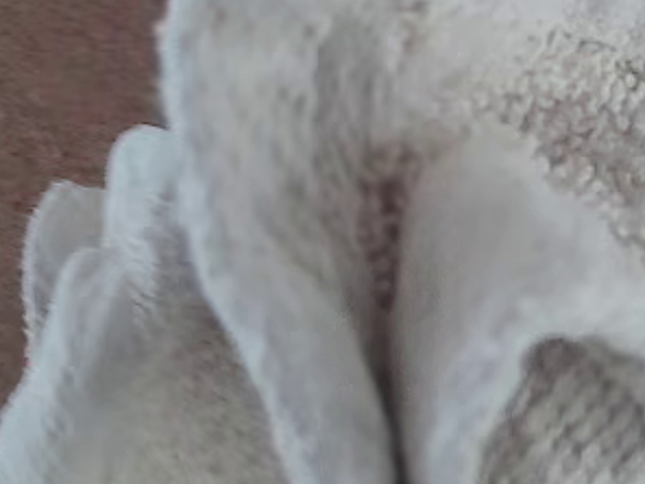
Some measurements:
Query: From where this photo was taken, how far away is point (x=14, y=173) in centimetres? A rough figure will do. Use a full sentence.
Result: Along the camera's viewing axis, point (x=14, y=173) is 18 cm out.
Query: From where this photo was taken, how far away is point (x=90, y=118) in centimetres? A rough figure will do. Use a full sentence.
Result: Along the camera's viewing axis, point (x=90, y=118) is 18 cm out.
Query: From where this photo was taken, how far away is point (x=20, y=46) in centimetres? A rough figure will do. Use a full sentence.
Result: Along the camera's viewing axis, point (x=20, y=46) is 18 cm out.
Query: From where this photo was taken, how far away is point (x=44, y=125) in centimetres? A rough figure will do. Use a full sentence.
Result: Along the camera's viewing axis, point (x=44, y=125) is 18 cm out.
